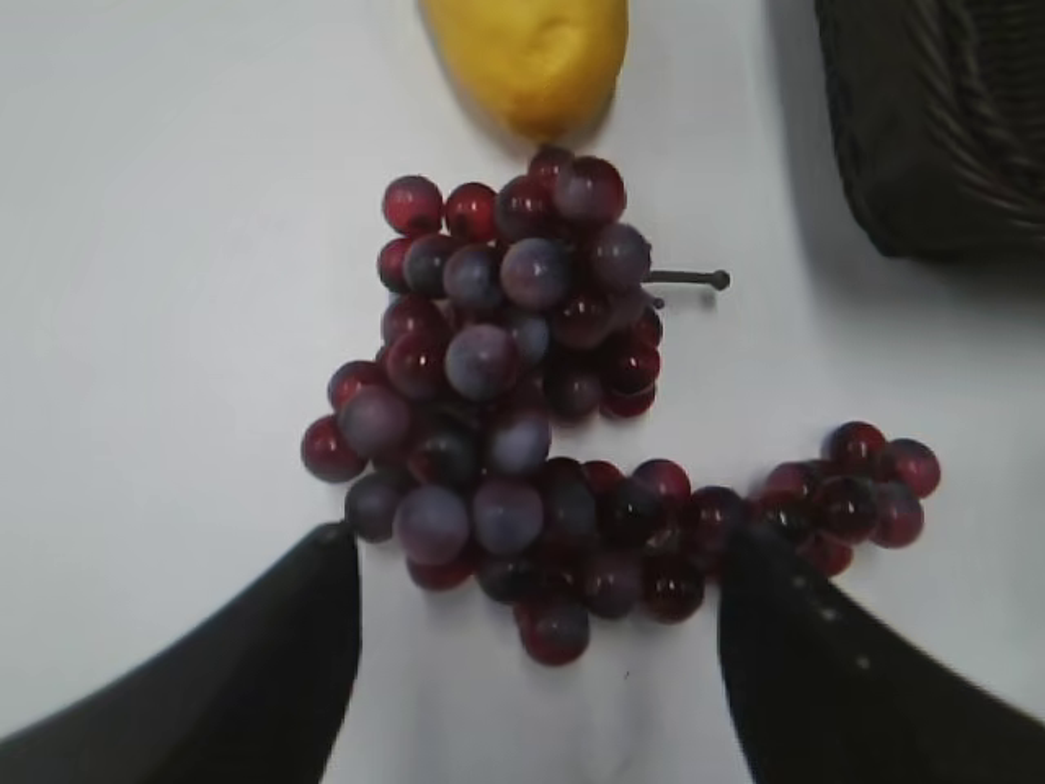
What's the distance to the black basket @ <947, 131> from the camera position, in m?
Approximately 0.185 m.
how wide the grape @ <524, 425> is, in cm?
Somewhere near 1.5 cm.
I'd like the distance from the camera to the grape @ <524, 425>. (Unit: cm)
19.0 cm.
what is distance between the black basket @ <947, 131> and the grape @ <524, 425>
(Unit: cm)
Roughly 11.8 cm.
